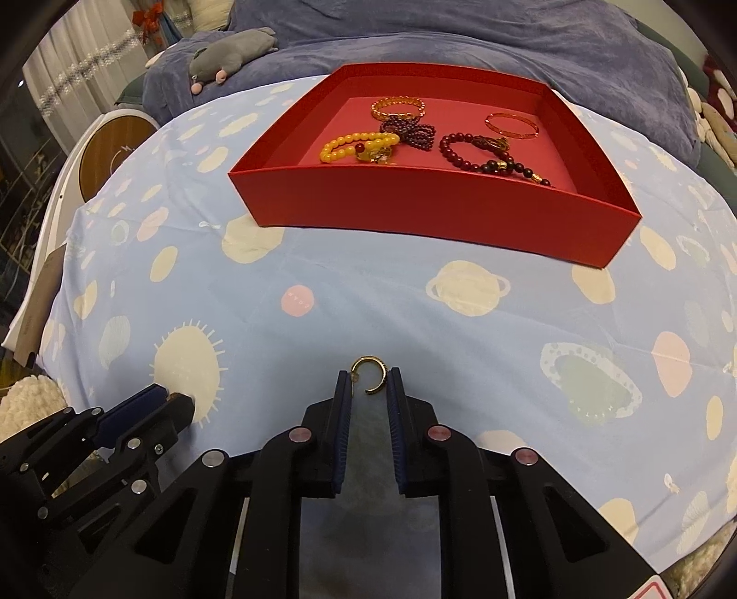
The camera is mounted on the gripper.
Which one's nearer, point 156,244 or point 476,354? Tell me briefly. Point 476,354, by the look of it.
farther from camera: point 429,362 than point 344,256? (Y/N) N
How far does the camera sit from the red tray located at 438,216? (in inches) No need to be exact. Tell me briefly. Depth: 6 inches.
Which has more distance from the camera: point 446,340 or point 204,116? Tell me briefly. My answer is point 204,116.
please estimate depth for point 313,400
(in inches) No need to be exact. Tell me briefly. Close to 5 inches.
